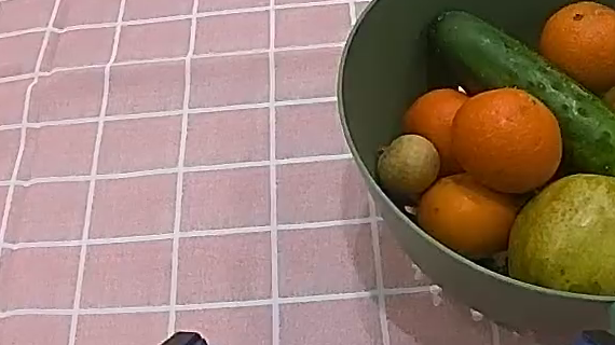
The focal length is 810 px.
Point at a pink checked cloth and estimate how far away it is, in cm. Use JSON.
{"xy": [29, 133], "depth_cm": 43.9}
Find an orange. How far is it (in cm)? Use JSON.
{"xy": [503, 133], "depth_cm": 34.8}
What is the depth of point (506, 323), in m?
0.340
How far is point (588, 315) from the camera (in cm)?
29.0
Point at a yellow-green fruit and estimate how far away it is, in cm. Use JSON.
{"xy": [592, 231], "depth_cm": 32.3}
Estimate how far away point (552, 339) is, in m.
0.361
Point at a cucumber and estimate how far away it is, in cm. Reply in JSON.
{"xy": [604, 142], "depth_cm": 37.1}
